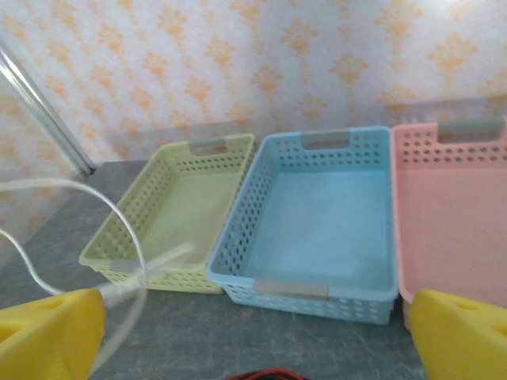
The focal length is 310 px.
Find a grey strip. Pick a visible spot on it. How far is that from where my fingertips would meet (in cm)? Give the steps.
Where the fingertips would meet: pixel (257, 303), depth: about 9.3 cm
Grey strip: pixel (40, 107), depth: about 73.8 cm
Ahead = object depth - fingertip depth = 73.8 - 9.3 = 64.5 cm
Right of the fingertips: about -52.2 cm
Down from the fingertips: about -22.8 cm
Total distance = sqrt(ahead^2 + right^2 + down^2) = sqrt(64.5^2 + (-52.2)^2 + (-22.8)^2) = 86.1 cm
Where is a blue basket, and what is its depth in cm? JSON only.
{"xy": [305, 245], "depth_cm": 45.0}
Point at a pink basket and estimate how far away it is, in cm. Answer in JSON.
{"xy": [449, 186], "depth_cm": 45.9}
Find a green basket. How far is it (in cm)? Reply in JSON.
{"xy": [178, 201], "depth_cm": 61.1}
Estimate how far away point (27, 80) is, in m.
0.706
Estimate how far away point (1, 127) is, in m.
0.681
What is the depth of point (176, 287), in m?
0.441
